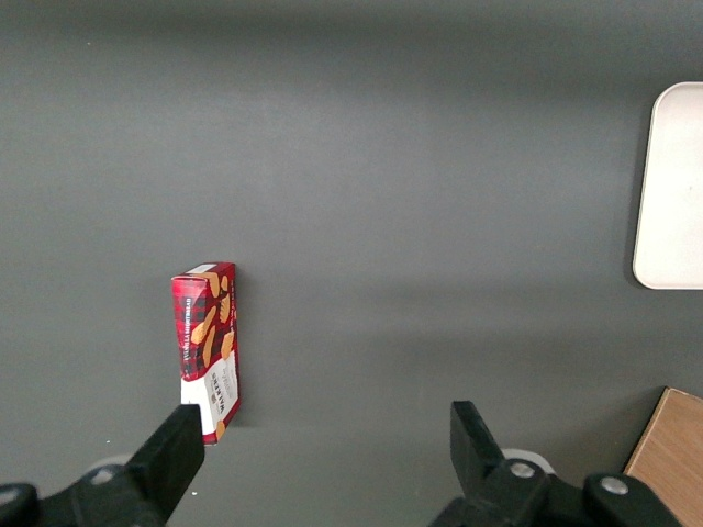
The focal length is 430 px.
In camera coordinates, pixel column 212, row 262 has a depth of 54.5cm.
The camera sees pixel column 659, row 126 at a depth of 53.0cm.
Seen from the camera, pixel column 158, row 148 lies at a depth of 52.9cm.
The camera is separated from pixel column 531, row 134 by 53.3cm.
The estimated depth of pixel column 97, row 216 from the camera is 54.1cm.
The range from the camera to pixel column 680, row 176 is 54.1cm.
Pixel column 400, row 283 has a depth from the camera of 55.9cm.
